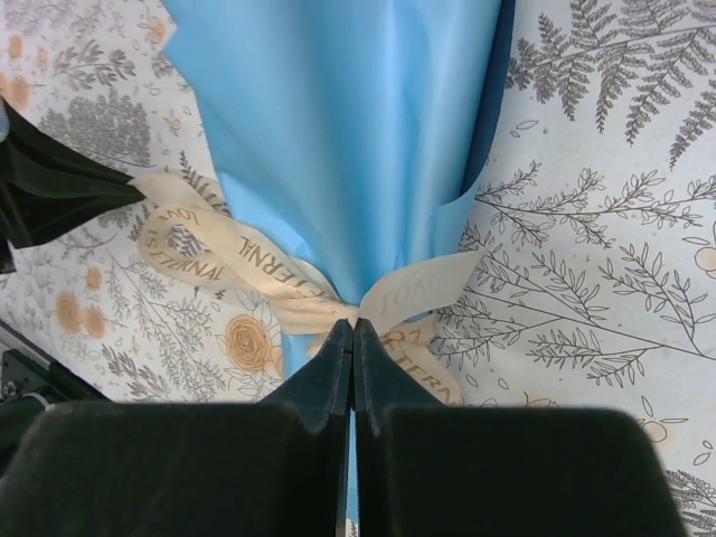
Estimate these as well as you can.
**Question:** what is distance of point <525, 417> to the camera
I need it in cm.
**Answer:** Around 3.4 centimetres.

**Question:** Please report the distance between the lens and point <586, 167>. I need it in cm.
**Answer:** The camera is 18.9 centimetres from point <586, 167>.

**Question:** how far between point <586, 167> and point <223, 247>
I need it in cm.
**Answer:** ~18.1 centimetres

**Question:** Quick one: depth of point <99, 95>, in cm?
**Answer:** About 33.8 centimetres from the camera.

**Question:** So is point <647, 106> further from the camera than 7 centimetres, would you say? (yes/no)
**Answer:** yes

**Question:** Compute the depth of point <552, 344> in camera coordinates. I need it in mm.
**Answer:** I'd say 204 millimetres.

